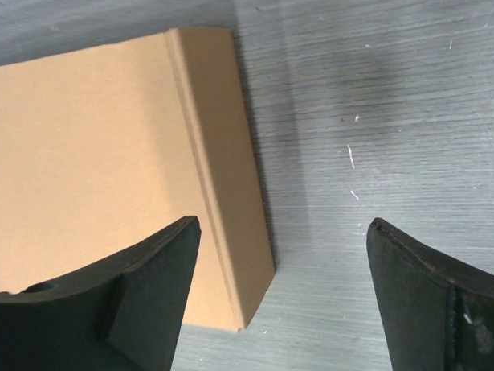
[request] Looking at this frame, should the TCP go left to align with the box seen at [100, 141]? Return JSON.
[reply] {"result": true}
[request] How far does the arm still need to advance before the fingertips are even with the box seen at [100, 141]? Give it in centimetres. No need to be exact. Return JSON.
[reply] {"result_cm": 6}
